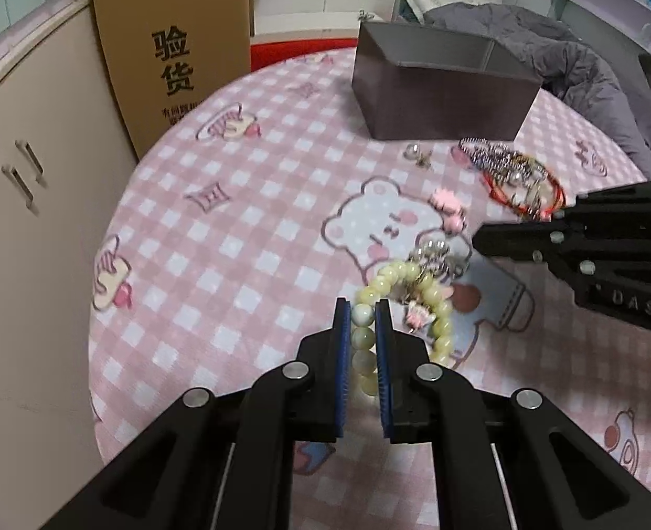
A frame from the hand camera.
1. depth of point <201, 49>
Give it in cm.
71.4
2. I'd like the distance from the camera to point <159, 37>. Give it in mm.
633
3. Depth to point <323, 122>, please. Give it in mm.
240
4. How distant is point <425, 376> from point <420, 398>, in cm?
0.6
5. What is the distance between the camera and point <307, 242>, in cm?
18.3
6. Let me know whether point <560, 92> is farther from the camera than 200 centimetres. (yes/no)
no
